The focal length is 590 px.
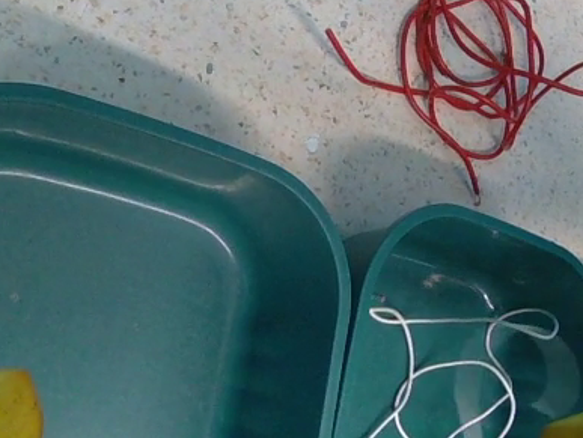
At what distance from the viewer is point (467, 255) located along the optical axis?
0.309 metres

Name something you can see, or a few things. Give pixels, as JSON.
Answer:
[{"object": "red cable", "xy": [472, 56]}]

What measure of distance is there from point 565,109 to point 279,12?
23.2 cm

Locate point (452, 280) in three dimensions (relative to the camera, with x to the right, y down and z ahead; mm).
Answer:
(92, 35, 331)

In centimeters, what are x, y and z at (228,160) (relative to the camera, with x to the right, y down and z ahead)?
(-2.1, -2.0, 20.2)

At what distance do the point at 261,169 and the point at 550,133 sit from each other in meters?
0.269

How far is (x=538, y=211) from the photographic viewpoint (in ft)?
1.253

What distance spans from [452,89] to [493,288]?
4.71 inches

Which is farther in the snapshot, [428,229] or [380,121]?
[380,121]

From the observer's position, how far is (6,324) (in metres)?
0.222

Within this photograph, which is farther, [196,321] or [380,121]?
[380,121]

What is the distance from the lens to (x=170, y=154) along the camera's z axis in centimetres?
20.7

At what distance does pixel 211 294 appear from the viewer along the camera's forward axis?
26.0cm

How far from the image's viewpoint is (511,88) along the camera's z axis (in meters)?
0.370

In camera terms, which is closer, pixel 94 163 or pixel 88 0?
pixel 94 163

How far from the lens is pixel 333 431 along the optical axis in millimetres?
215

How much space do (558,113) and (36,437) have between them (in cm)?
39.3

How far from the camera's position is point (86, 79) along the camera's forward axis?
0.244m
